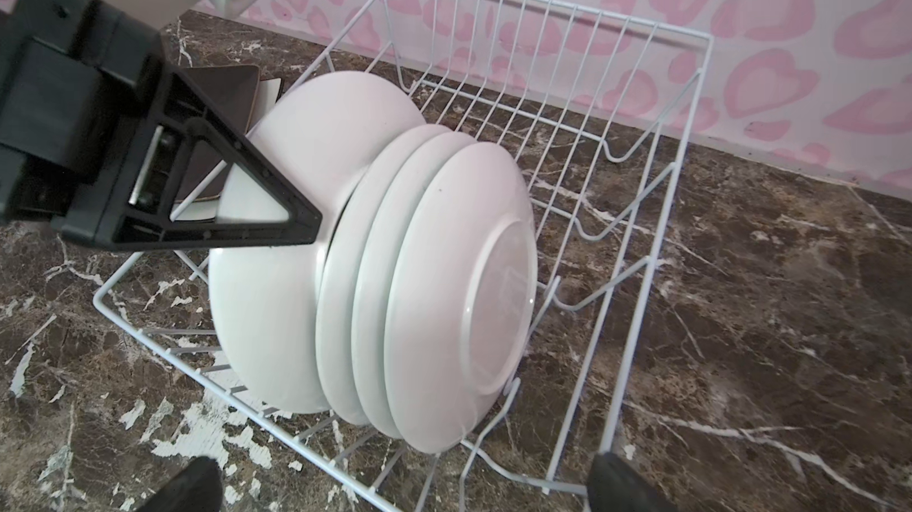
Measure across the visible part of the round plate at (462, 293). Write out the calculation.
Real size ~ 18.4 cm
Edges: (428, 452), (494, 144)
Size in pixels = sqrt((494 - 428)**2 + (452 - 144)**2) = 315 px
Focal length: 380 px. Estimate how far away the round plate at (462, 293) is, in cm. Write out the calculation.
Depth = focal length * real size / size in pixels = 380 * 18.4 / 315 = 22.2 cm
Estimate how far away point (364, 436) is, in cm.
31.6
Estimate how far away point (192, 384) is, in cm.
34.6
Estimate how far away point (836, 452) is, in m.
0.292
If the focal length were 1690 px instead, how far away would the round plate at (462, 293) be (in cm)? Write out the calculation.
Depth = focal length * real size / size in pixels = 1690 * 18.4 / 315 = 98.7 cm
